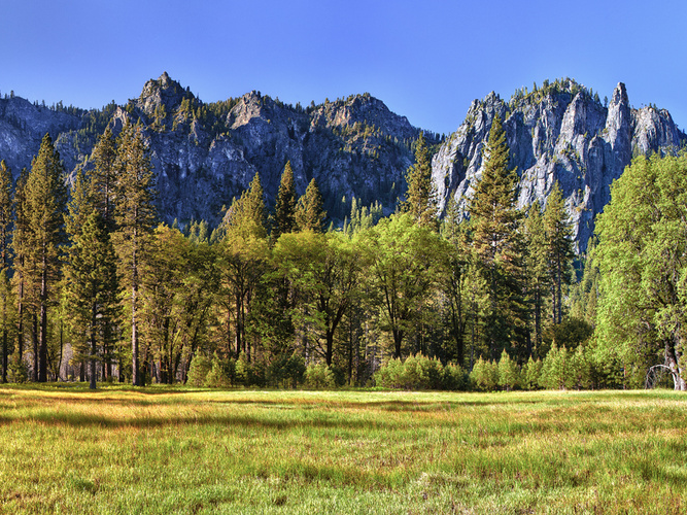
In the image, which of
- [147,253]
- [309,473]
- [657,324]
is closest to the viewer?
[309,473]

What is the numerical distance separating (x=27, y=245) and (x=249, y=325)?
1811 centimetres

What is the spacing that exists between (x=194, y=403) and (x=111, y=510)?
17172mm

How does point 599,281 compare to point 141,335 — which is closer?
point 599,281

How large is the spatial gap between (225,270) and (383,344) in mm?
14591

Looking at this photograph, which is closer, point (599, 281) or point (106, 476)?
point (106, 476)

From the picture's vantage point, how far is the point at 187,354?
55565 mm

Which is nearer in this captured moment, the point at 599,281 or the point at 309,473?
the point at 309,473

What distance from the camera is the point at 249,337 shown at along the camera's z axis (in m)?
50.6

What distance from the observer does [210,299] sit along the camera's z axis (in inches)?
1987

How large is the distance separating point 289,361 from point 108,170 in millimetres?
27106

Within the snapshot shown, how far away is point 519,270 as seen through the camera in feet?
184

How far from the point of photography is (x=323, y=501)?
7.28 metres

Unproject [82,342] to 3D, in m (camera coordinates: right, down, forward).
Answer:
(-17.58, 5.90, 51.75)

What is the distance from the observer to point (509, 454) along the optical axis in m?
9.84

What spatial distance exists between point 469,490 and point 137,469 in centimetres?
435

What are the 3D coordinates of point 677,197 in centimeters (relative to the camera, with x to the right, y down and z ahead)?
(1579, -287, 3036)

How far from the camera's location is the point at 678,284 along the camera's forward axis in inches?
1130

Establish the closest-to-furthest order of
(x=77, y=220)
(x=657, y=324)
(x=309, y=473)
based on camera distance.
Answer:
(x=309, y=473), (x=657, y=324), (x=77, y=220)

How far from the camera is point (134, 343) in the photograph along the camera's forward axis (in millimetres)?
43246

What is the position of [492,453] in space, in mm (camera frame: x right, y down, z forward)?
(2241, 2938, 10032)

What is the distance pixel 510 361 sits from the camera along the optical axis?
3884cm

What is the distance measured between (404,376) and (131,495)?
30022 millimetres
